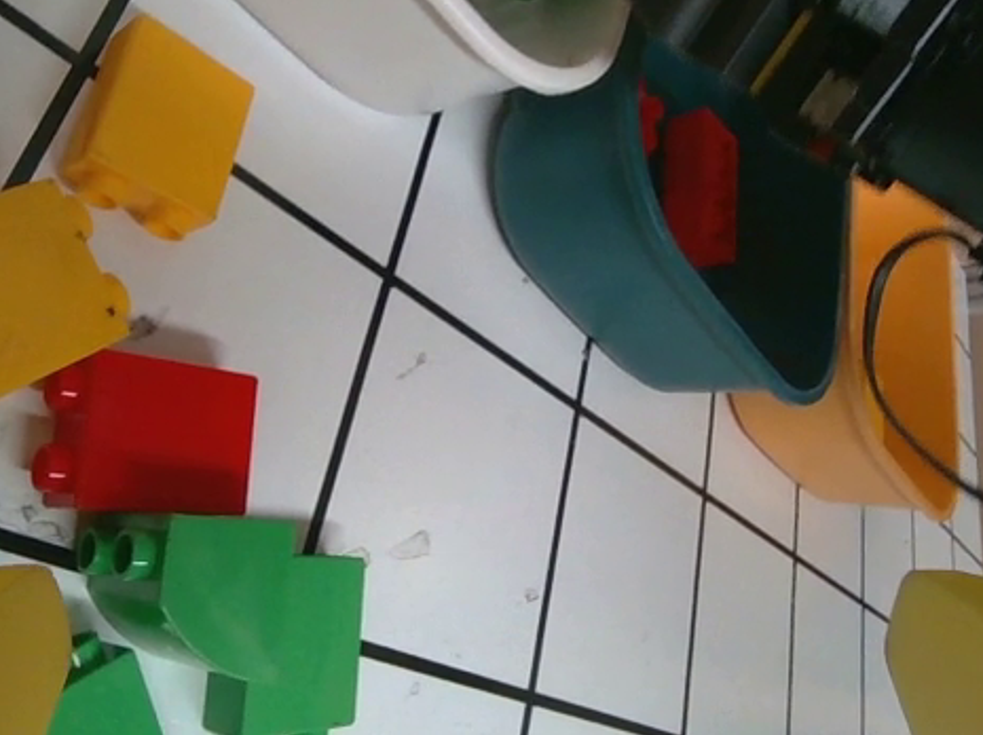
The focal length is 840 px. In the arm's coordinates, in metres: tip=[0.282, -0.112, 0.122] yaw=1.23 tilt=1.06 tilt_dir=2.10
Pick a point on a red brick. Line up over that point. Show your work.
Red brick: pixel (700, 182)
Where the gripper would land: (106, 581)
Error right in the picture ≈ 0.243 m
Error up in the picture ≈ 0.157 m
Picture right, in the arm's axes = (cos(yaw), sin(yaw)) = (cos(1.23), sin(1.23)) = (0.334, 0.942)
Picture up, in the arm's axes = (-sin(yaw), cos(yaw)) = (-0.942, 0.334)
Move = error right · picture right + error up · picture up = 0.243 · (0.334, 0.942) + 0.157 · (-0.942, 0.334) = (-0.067, 0.281) m
Target = tip + move = (0.282, -0.112) + (-0.067, 0.281) = (0.215, 0.169) m
Length of the move = √((-0.067)² + 0.281²) = 0.289 m
Already lined up (within 0.02 m)? 0.289 ≥ 0.02, so no
